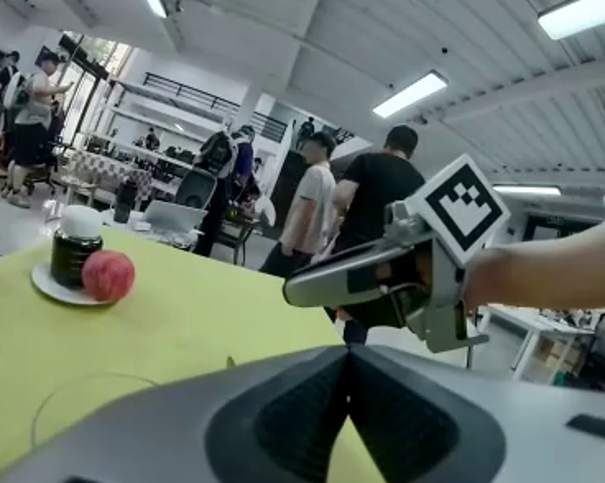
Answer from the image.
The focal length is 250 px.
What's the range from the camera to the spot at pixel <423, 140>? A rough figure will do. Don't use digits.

Three hundred twenty-two centimetres.

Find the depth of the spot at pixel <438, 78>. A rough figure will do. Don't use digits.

One hundred fifty-one centimetres.

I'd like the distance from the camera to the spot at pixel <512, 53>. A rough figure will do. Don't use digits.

One hundred nineteen centimetres.

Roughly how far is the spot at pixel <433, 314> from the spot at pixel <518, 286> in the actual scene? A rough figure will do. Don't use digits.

Nine centimetres.

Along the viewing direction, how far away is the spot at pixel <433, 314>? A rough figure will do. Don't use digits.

Eighteen centimetres.

